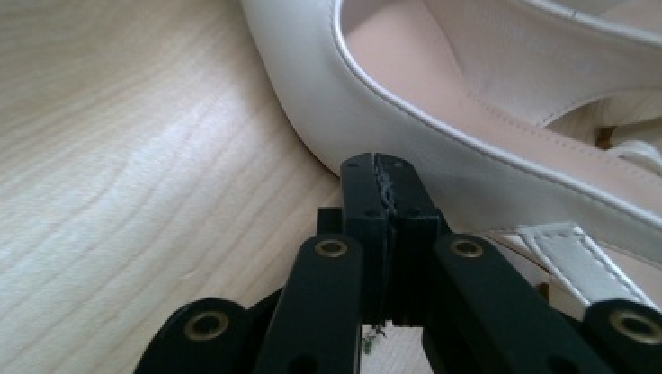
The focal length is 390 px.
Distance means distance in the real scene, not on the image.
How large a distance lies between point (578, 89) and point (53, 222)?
0.508 ft

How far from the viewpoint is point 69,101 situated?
109 mm

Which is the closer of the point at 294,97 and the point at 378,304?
the point at 378,304

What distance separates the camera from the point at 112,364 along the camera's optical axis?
0.326ft

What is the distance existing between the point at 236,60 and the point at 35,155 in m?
0.064

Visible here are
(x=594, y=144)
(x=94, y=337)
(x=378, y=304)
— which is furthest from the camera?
(x=594, y=144)

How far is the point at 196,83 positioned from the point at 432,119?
0.257 ft

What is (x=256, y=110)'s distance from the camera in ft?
0.422

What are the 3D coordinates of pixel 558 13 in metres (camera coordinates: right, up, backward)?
(0.067, 0.051, -0.112)

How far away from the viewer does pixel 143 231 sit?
0.356 ft

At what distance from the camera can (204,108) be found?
122mm

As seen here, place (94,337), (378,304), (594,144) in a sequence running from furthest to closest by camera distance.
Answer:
(594,144)
(94,337)
(378,304)

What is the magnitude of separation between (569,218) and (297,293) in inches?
2.03

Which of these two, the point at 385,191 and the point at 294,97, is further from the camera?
the point at 294,97

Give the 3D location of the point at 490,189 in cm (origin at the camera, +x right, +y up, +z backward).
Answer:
(3.2, -0.1, -7.9)

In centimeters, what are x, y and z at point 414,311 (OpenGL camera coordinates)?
(1.8, -2.6, -8.2)

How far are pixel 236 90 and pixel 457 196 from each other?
0.080m

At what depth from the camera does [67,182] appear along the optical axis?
0.104 meters

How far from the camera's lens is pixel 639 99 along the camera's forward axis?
21.2cm

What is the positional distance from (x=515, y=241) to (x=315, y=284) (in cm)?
4.5

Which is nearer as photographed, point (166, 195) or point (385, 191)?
point (385, 191)

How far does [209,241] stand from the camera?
0.114 meters

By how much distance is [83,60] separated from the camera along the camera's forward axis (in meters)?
0.113
